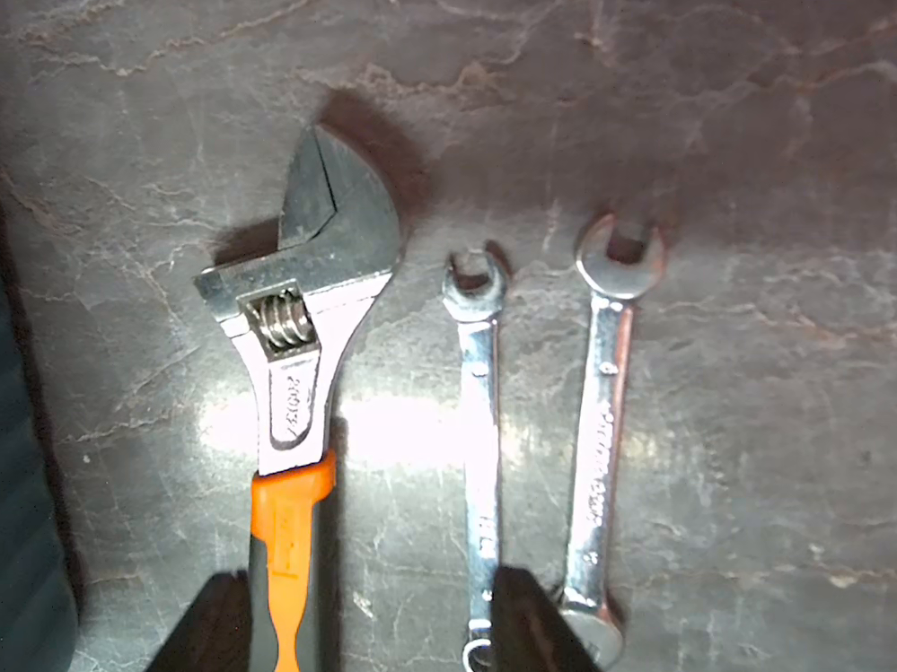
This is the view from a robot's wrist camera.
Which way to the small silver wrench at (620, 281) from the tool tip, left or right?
right
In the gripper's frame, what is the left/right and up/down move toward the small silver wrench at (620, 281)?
right: 2.4 inches, then up: 0.8 inches
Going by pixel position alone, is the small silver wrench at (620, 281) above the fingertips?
yes
